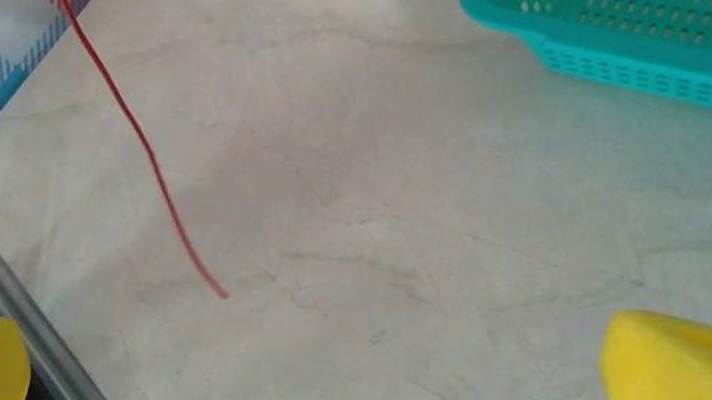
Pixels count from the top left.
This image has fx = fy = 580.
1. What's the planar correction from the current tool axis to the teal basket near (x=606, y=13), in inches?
Move 8.2in to the right and 1.2in down.
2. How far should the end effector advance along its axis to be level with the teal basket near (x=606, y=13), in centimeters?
Approx. 32.6cm.
